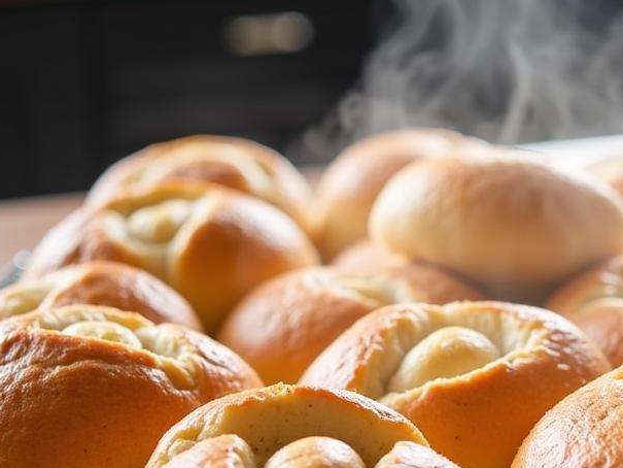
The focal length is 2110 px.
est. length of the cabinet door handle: 0.08 m.
